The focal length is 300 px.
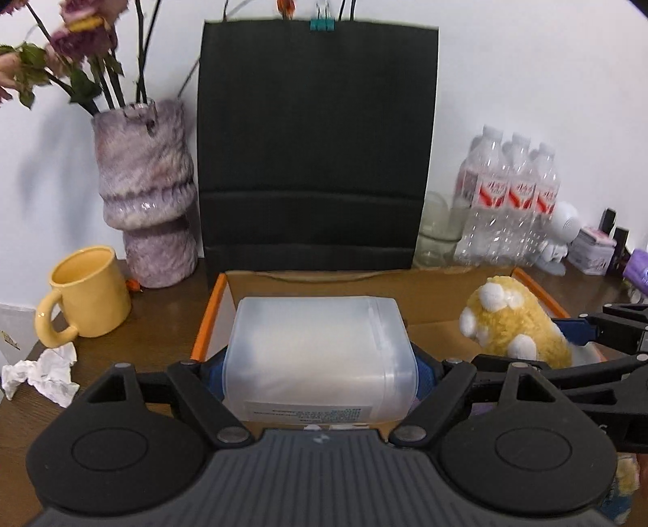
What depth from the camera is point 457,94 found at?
1.190 feet

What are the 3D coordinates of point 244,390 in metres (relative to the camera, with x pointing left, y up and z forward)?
(0.030, -0.046, 0.110)

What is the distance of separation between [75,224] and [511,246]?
784mm

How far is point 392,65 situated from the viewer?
0.25 meters

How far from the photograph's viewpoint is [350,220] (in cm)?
33.6

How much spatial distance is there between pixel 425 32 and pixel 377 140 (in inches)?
5.34

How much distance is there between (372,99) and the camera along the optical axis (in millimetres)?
271

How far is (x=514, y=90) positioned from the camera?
0.35m

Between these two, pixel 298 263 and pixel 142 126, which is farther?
pixel 298 263

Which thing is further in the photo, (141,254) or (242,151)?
(141,254)

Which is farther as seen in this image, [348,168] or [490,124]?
[490,124]

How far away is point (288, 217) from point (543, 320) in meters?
0.27

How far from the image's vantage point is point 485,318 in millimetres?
175

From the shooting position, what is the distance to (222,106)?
10.53 inches

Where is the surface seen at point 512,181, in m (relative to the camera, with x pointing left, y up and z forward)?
(-0.292, 0.139, 0.386)

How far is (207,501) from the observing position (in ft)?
0.12

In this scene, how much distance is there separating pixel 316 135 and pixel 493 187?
273 millimetres

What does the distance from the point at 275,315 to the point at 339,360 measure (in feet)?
0.12

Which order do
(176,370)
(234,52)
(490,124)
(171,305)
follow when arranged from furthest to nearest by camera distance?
(490,124)
(171,305)
(234,52)
(176,370)

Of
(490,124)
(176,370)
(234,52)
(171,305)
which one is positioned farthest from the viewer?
(490,124)

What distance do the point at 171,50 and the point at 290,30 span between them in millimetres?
200

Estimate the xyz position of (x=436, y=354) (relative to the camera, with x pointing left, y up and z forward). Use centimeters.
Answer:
(-11.7, -8.5, 28.7)

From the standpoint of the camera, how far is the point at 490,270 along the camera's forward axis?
0.30 metres
